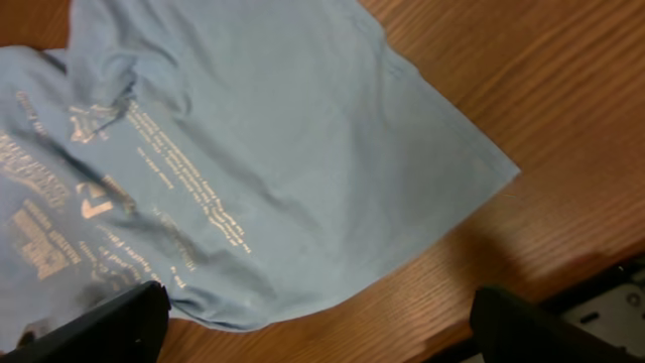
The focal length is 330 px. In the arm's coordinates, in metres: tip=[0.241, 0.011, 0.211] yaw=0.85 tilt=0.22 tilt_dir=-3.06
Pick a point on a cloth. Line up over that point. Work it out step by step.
Cloth: pixel (243, 161)
Going straight down, the gripper lands at: (358, 153)
Offset right in the image ≈ -0.116 m
Offset up in the image ≈ -0.013 m
Image right, in the arm's axes = (cos(yaw), sin(yaw)) = (cos(0.85), sin(0.85)) = (0.660, 0.751)
Image up, in the arm's axes = (-sin(yaw), cos(yaw)) = (-0.751, 0.660)
Move = offset right * image right + offset up * image up = -0.116 * (0.660, 0.751) + (-0.013) * (-0.751, 0.660) = (-0.067, -0.096) m
Target = tip + move = (0.241, 0.011) + (-0.067, -0.096) = (0.174, -0.085) m
Length of the move = sqrt((-0.067)^2 + (-0.096)^2) = 0.117 m
Lined up to begin with (within 0.02 m)? 0.117 >= 0.02, so no
